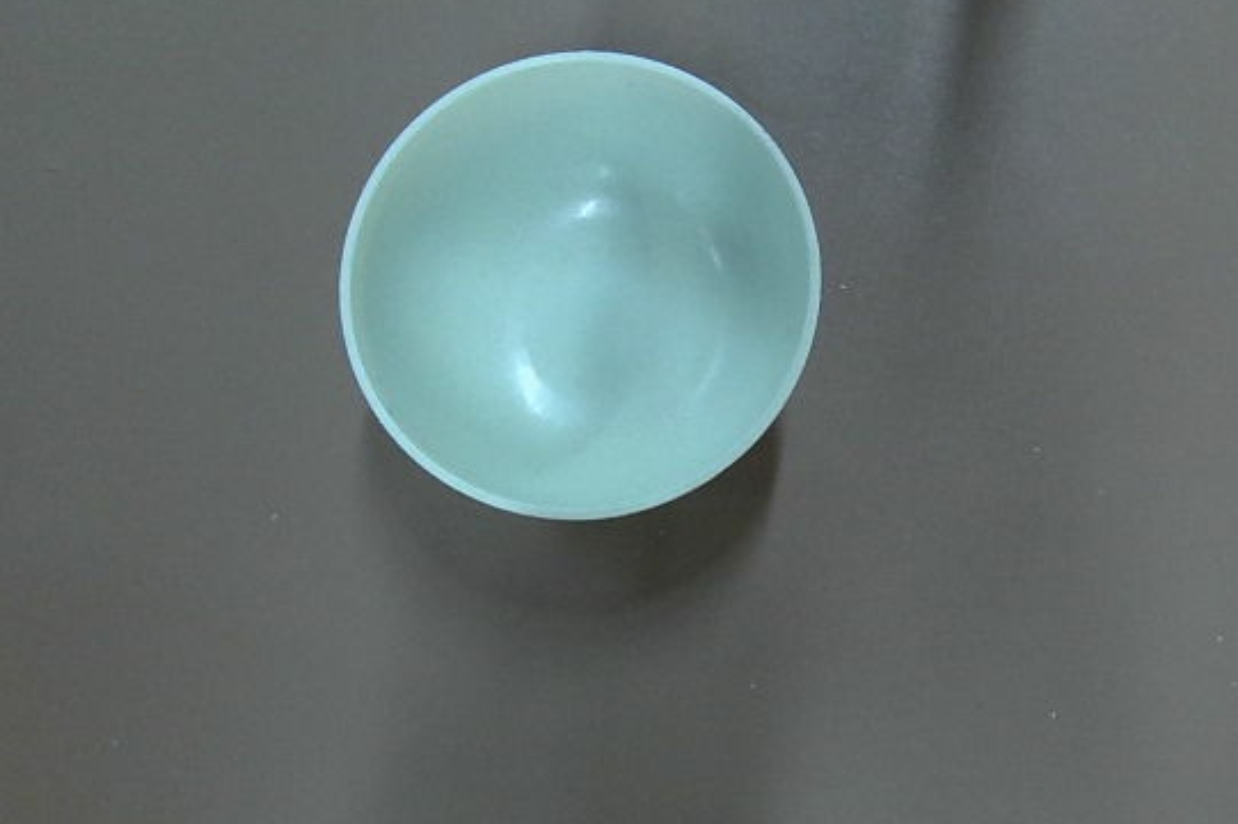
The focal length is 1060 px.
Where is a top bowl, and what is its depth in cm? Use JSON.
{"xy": [582, 257], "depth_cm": 35.2}
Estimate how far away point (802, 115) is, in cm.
36.0
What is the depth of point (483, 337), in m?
0.34
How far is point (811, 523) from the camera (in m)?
0.34
